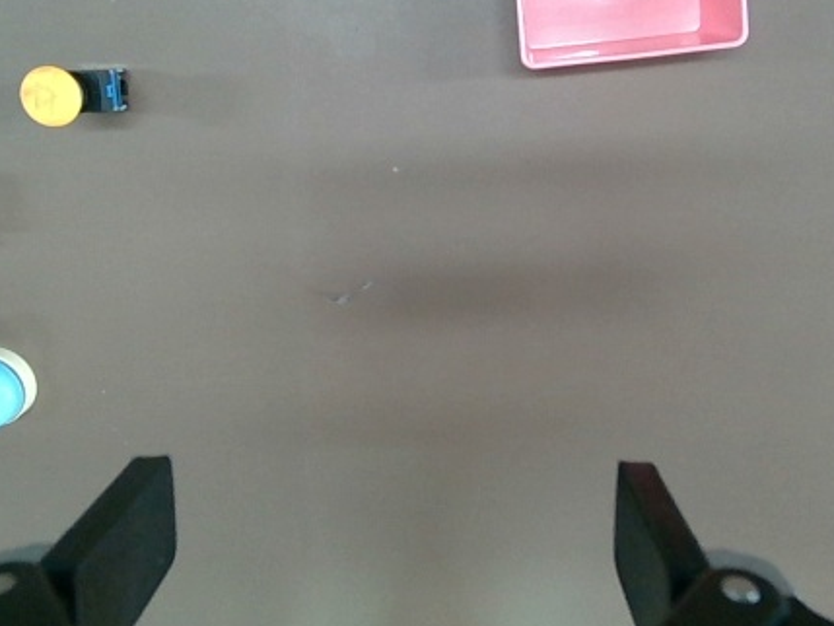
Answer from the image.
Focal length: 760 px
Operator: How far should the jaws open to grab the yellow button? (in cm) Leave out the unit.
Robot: 3.9
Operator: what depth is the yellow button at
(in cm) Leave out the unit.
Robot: 47.9
